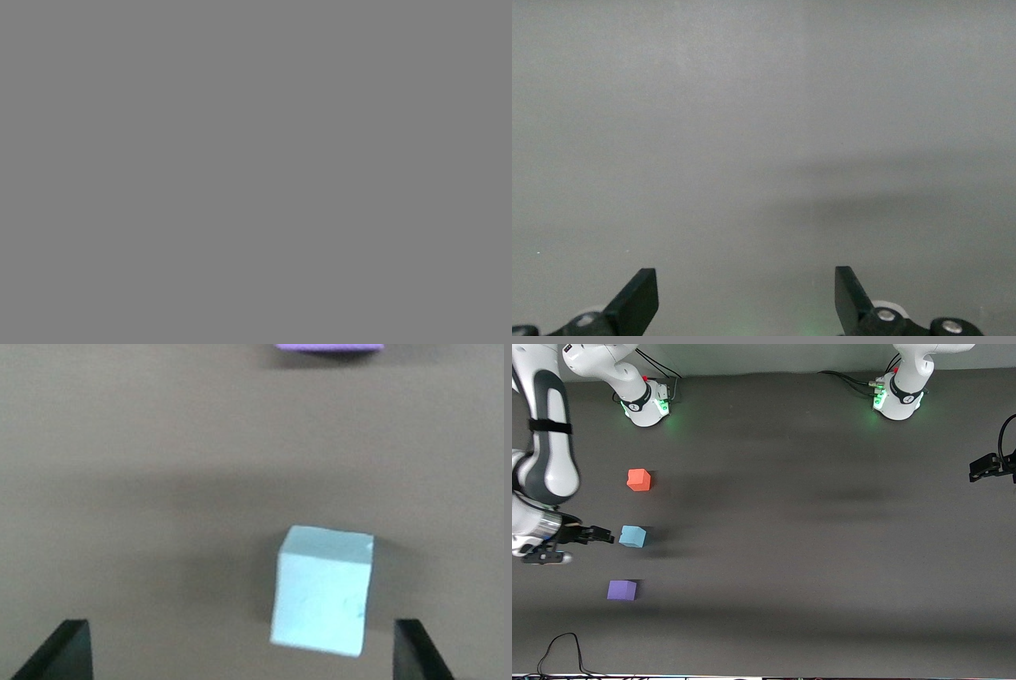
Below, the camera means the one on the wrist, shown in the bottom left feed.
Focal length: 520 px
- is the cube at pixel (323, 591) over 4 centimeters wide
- Yes
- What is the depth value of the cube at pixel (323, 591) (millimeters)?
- The cube at pixel (323, 591) sits about 323 millimeters away.
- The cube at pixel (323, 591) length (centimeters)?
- 8.3 centimeters or so.
